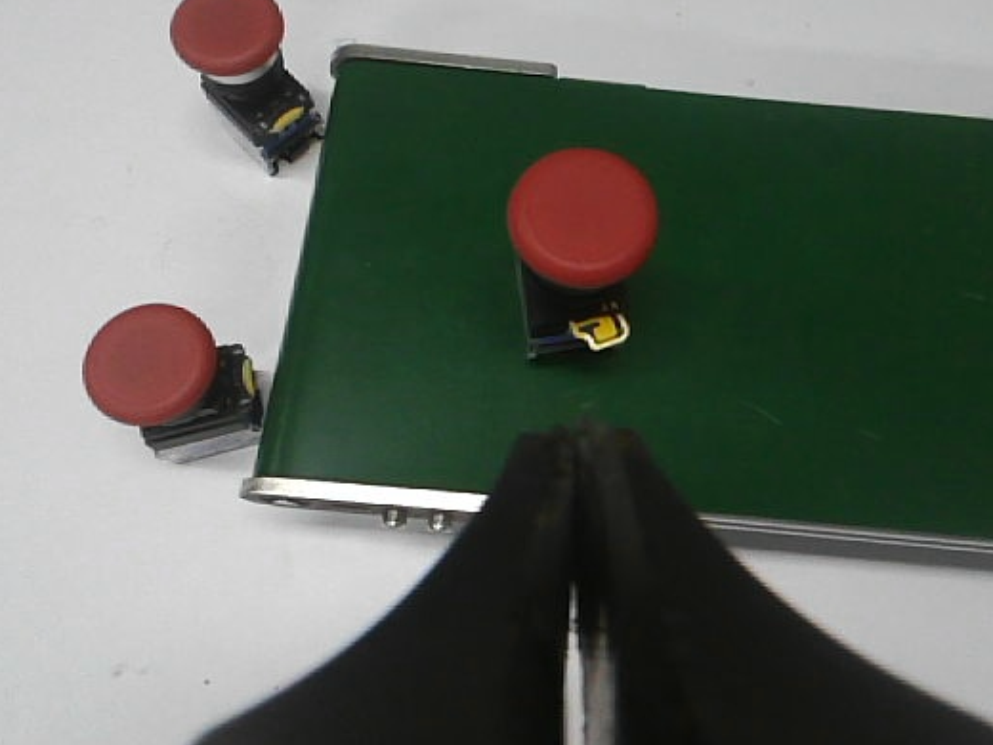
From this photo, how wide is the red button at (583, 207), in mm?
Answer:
39 millimeters
